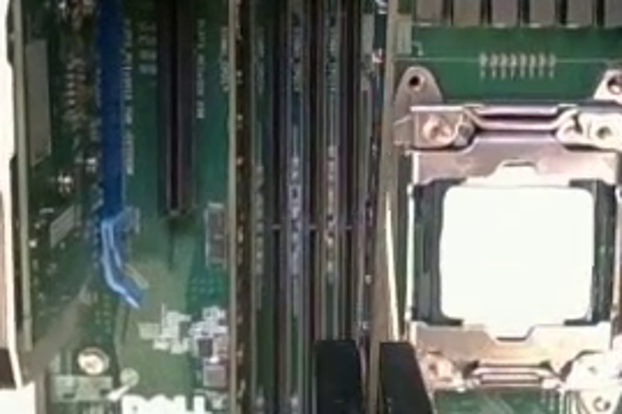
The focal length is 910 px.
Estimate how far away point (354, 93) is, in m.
0.254
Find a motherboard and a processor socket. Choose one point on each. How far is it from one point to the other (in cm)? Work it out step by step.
Motherboard: at (156, 63), depth ≈ 25.7 cm
Processor socket: at (516, 220), depth ≈ 25.4 cm
Gap across the image ≈ 11.0 cm
Depth gap = 25.7 - 25.4 = 0.3 cm
Total distance = √(gap across the image² + depth gap²) = √(11.0² + 0.3²) = 11.0 cm
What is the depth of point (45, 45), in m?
0.200
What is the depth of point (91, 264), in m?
0.240
